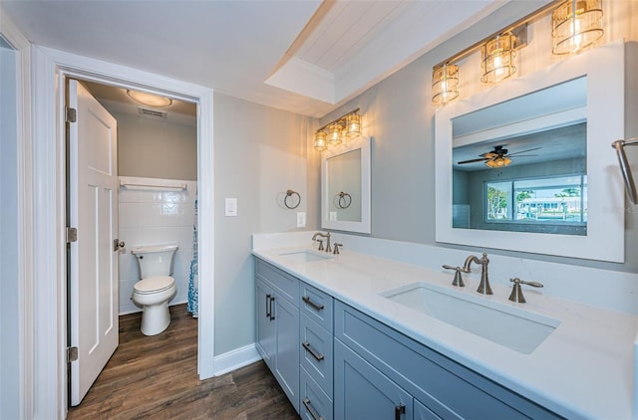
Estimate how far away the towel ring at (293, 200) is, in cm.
208.6
